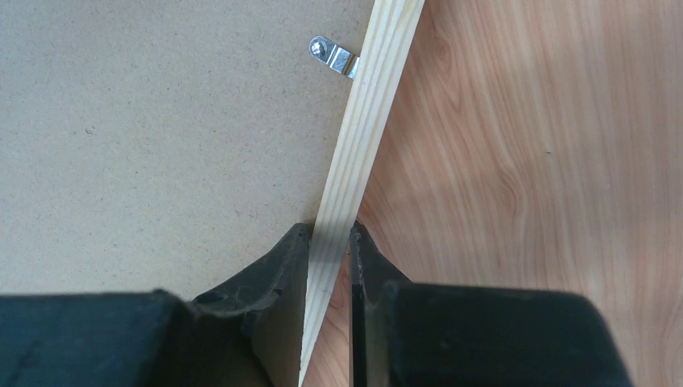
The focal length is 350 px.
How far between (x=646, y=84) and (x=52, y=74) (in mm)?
227

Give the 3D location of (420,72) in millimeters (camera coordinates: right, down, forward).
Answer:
(30, -43, 125)

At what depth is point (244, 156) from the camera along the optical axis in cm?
14.4

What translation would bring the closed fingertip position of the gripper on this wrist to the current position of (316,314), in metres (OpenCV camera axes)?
(-0.003, 0.037, 0.004)

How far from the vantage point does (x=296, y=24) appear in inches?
4.74

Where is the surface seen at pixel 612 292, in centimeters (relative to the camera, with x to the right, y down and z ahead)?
(11.6, 4.2, 14.4)

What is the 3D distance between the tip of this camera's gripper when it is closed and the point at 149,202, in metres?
0.084

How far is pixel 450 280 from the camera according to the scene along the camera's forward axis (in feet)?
0.513

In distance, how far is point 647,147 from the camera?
0.121 metres

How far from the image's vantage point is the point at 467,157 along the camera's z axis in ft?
0.440

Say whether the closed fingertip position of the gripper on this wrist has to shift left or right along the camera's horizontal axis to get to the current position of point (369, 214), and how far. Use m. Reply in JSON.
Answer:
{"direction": "right", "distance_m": 0.020}

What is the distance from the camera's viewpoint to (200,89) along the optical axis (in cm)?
13.5

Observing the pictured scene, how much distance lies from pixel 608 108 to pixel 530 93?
0.087 feet

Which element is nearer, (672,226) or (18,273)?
(672,226)

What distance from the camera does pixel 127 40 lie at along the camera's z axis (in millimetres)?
135

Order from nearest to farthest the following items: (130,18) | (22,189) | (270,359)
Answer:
(270,359) → (130,18) → (22,189)

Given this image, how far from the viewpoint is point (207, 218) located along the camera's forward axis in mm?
159

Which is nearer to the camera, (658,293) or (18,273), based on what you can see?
(658,293)

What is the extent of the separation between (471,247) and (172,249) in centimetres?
14.1

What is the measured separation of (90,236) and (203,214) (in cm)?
6.9

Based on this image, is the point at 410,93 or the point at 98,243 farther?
the point at 98,243

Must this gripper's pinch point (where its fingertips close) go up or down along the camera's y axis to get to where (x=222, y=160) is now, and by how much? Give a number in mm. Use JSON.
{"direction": "up", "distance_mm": 31}

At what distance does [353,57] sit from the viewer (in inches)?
4.75

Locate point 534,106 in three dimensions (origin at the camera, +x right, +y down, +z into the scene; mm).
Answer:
(70, -30, 123)

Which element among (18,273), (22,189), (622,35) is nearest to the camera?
(622,35)

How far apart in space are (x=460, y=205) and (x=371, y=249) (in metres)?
0.053

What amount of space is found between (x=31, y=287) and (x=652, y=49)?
309 mm
